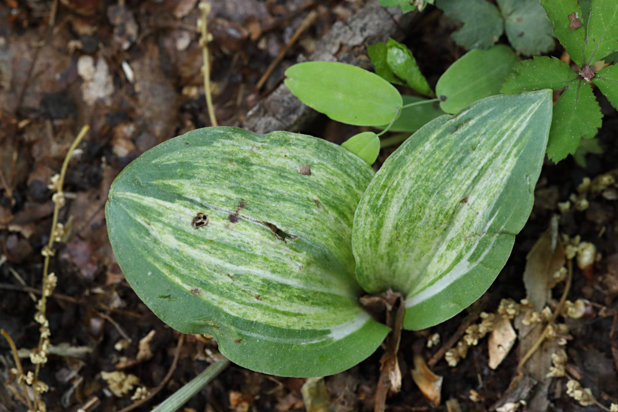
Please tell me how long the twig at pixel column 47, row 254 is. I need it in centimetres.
10.4
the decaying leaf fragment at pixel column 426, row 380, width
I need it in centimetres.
0.9
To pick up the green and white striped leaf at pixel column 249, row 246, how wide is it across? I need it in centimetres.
7.2
